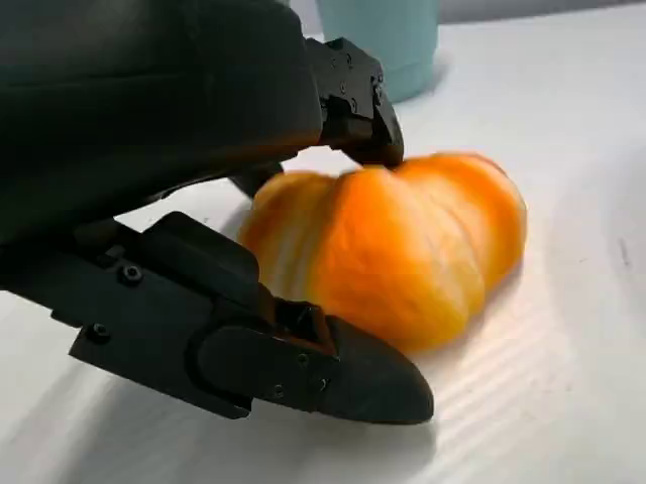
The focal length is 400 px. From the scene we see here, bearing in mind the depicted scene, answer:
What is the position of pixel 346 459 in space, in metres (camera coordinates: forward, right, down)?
(0.112, 0.005, 0.061)

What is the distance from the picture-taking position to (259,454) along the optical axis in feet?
0.390

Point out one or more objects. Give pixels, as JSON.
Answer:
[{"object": "bread", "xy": [405, 252]}]

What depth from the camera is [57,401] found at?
0.494ft

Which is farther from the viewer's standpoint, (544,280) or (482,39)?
(482,39)

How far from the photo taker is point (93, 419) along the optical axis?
0.463 feet

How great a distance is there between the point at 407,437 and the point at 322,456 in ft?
0.082

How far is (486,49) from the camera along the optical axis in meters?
0.283

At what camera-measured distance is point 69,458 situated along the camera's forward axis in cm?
13.2

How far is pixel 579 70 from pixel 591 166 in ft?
0.324

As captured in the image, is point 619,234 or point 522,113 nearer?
point 619,234

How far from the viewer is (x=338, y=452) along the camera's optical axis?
4.48 inches

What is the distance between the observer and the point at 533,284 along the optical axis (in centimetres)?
13.7

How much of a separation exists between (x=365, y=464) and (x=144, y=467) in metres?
0.070

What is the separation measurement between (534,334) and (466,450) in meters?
0.043

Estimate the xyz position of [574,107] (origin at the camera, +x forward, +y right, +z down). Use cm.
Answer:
(20.7, 13.0, -7.2)

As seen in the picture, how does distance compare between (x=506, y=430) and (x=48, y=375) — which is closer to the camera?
(x=506, y=430)

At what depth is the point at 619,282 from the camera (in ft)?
0.429
